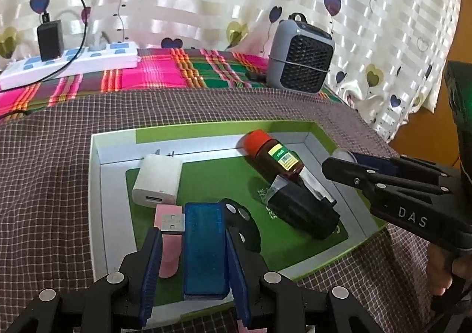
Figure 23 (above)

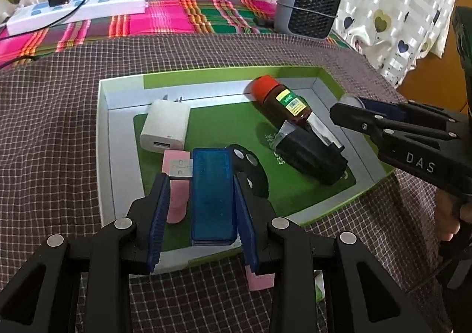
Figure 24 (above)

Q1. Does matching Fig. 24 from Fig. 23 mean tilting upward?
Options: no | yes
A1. no

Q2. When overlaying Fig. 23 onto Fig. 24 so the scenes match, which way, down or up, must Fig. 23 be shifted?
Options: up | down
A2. up

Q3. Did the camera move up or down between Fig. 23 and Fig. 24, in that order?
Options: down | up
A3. down

